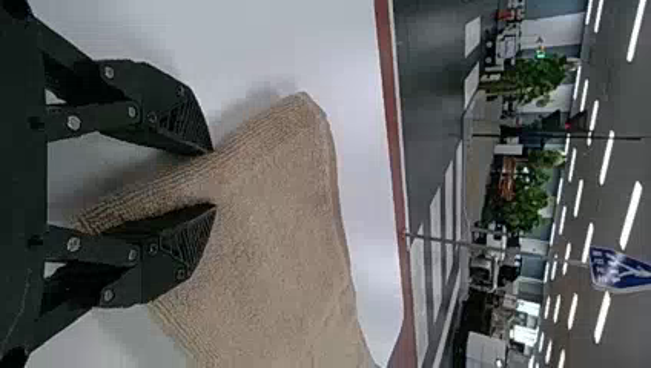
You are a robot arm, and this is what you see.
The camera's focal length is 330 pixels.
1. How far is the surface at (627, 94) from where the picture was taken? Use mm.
Around 6356 mm.
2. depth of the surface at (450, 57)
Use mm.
4865 mm.
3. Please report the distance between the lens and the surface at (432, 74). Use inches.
About 159.5 in from the camera.
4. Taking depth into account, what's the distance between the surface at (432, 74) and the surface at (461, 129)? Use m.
Somewhere around 2.405 m.
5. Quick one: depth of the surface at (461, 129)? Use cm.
610.7 cm from the camera.
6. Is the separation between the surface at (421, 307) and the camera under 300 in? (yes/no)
yes
